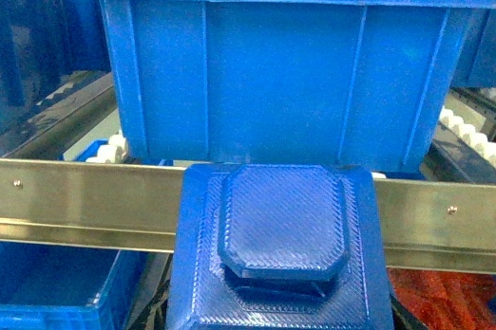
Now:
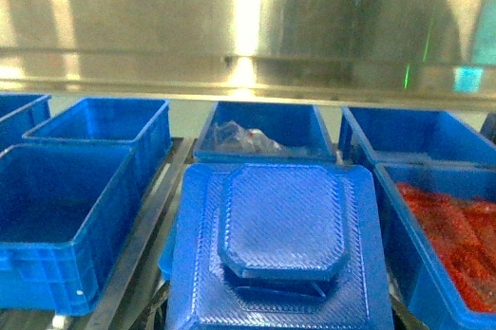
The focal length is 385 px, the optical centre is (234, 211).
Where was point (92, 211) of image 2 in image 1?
[111, 273]
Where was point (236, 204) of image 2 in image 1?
moved
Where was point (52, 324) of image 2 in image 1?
out of view
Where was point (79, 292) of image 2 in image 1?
out of view
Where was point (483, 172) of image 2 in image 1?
hidden
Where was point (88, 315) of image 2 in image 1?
out of view
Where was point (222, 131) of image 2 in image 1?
hidden
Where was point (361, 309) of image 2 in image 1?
on the gripper
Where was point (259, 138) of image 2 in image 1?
hidden
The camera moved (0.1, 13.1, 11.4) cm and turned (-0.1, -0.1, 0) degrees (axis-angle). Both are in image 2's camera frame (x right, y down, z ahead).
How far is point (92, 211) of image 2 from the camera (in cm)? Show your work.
Same point in image 1: (111, 273)
Lens distortion: small
Without the rotation = (111, 273) rotated by (0.1, 0.1, 0) degrees = (112, 272)
Shift in y = 272 - 211 = 61 px
Pixels from centre = 272 - 211 = 61 px
Depth = (focal length * move down - pixels from centre * move ahead) / shift = (385 * 13.1 - 61 * 11.4) / 61 = (5043.5 - 695.4) / 61 = 4348.1 / 61 = 71.3 cm
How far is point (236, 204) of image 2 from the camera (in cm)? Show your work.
Same point in image 1: it moved, so can't triangulate
Depth by eye ~ 8.0 cm
